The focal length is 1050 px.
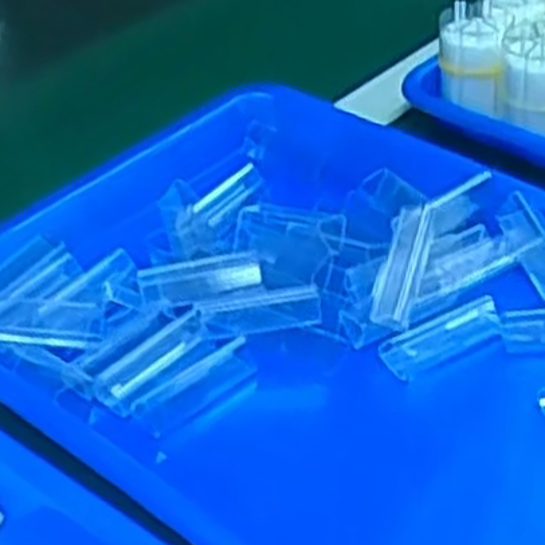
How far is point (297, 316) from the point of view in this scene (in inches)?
18.38

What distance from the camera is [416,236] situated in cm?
48.6

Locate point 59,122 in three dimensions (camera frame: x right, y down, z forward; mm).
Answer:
(-279, -197, 1406)

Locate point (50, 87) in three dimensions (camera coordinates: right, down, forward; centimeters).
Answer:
(-28.1, -23.5, 136.0)

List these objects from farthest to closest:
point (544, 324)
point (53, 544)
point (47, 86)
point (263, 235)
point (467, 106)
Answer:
point (47, 86)
point (467, 106)
point (263, 235)
point (544, 324)
point (53, 544)

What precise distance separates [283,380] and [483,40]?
226 millimetres

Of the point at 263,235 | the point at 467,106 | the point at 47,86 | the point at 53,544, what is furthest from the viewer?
the point at 47,86

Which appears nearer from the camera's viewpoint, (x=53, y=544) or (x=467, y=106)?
(x=53, y=544)

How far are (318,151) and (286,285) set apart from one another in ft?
0.393

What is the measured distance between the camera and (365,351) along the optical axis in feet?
1.506

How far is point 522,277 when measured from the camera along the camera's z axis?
0.478 metres

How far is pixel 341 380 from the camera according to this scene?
17.89 inches

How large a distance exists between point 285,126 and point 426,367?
0.606 ft

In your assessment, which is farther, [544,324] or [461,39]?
[461,39]

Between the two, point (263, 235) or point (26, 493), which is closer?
point (26, 493)

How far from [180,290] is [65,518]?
0.127 m

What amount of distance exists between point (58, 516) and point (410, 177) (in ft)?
0.789

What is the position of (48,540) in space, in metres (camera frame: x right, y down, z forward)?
(-0.080, 0.096, 0.384)

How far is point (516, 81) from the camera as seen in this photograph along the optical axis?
547 millimetres

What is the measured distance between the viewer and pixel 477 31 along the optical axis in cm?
55.8

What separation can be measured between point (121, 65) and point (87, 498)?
974mm

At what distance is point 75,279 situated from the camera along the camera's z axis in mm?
496

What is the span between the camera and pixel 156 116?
136.0cm
